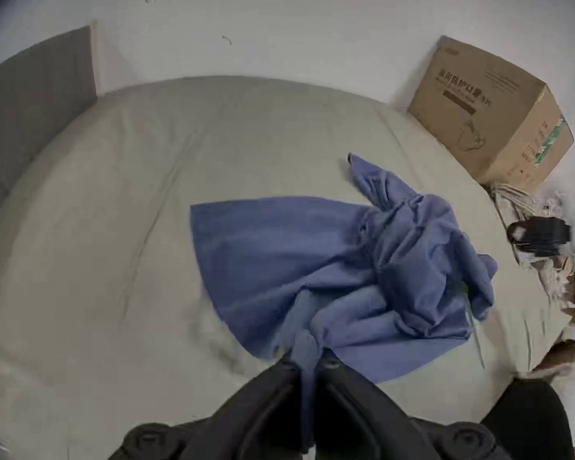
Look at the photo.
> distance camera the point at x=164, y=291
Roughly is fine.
Estimated at 21 cm.
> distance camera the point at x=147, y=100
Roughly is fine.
Estimated at 56 cm.
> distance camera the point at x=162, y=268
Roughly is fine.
Estimated at 23 cm.
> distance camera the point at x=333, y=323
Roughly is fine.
Estimated at 20 cm.
